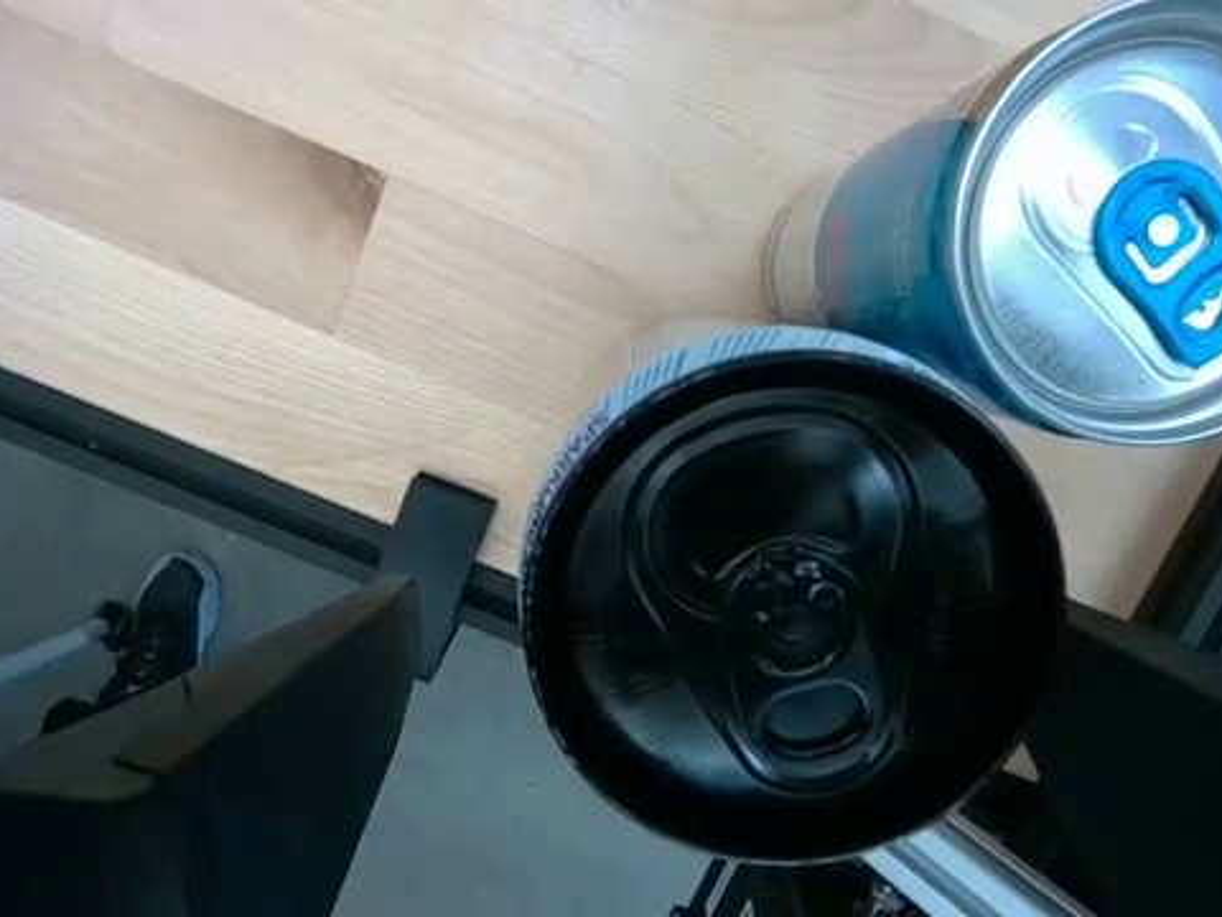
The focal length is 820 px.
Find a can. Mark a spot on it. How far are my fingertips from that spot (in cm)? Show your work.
Where the fingertips would meet: at (711, 601), depth ≈ 10.9 cm
Can: at (1101, 240), depth ≈ 9.6 cm
Ahead = object depth − fingertip depth = 9.6 − 10.9 = -1.3 cm
Right of the fingertips ≈ 4.5 cm
Down from the fingertips ≈ -4.5 cm
Total distance = √(ahead² + right² + down²) = √((-1.3)² + 4.5² + (-4.5)²) = 6.5 cm
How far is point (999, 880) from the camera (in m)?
0.20
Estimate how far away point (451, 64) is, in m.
0.22
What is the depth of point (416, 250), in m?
0.23
